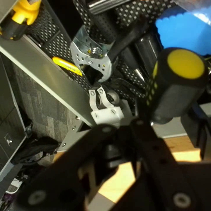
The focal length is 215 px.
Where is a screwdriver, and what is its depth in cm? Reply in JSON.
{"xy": [179, 85], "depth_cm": 11.8}
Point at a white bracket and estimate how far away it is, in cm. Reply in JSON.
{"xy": [107, 115], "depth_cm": 39.3}
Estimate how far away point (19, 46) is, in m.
0.368
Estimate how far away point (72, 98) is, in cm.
43.0
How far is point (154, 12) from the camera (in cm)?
25.9
